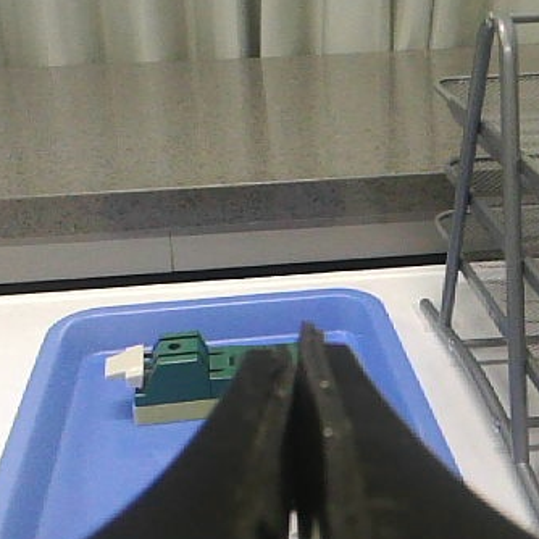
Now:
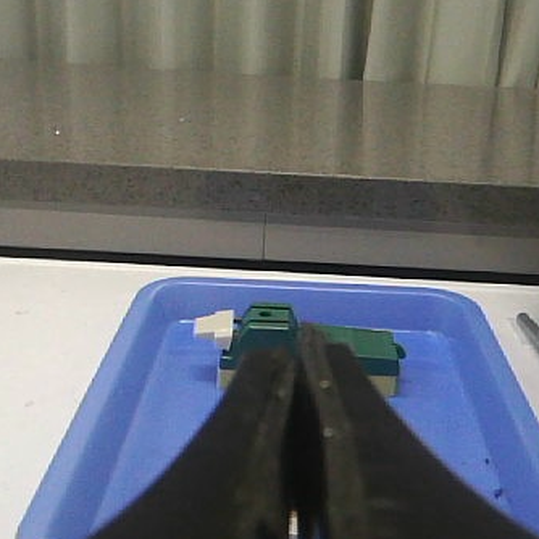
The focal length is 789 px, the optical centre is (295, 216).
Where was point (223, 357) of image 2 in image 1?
[137, 395]
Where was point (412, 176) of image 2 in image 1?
[309, 174]
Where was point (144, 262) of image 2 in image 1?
[49, 289]
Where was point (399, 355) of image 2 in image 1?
hidden
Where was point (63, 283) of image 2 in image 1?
out of view
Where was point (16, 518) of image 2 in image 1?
out of view
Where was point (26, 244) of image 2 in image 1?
out of view
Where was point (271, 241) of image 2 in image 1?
[179, 252]
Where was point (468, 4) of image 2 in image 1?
out of view
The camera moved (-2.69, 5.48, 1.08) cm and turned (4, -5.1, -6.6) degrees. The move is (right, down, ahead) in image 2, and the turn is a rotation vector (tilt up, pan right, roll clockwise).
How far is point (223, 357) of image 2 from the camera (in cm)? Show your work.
In image 1: (137, 395)
Lens distortion: small
With the camera's turn undone = (137, 395) rotated by (-4, 5.1, 6.6) degrees = (184, 435)
Parallax in y = 435 - 357 = 78 px
Pixels from centre = 435 - 216 = 219 px
Depth = (focal length · move down - pixels from centre · move ahead) / parallax = (789 · 5.48 - 219 · 1.08) / 78 = (4323.72 - 236.52) / 78 = 4087.2 / 78 = 52.4 cm
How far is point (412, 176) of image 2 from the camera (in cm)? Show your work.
In image 1: (309, 174)
Lens distortion: small
With the camera's turn undone = (309, 174) rotated by (-4, 5.1, 6.6) degrees = (381, 235)
Parallax in y = 235 - 176 = 59 px
Pixels from centre = 235 - 216 = 19 px
Depth = (focal length · move down - pixels from centre · move ahead) / parallax = (789 · 5.48 - 19 · 1.08) / 59 = (4323.72 - 20.52) / 59 = 4303.2 / 59 = 72.9 cm
